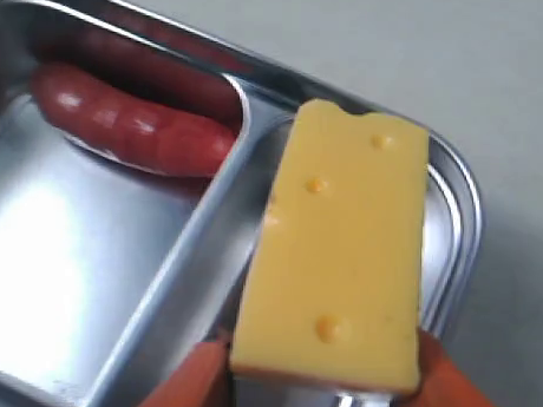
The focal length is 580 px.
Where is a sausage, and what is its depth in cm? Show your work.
Position in the image: (158, 138)
Opposite edges: (114, 156), (137, 98)
Size in pixels = √((137 - 114)² + (156 - 98)²) = 62 px
Real size ≈ 2.5 cm
Depth = focal length · real size / size in pixels = 580 · 2.5 / 62 = 23.4 cm
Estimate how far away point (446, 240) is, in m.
0.192
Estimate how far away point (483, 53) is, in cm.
28.2
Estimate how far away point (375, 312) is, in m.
0.105
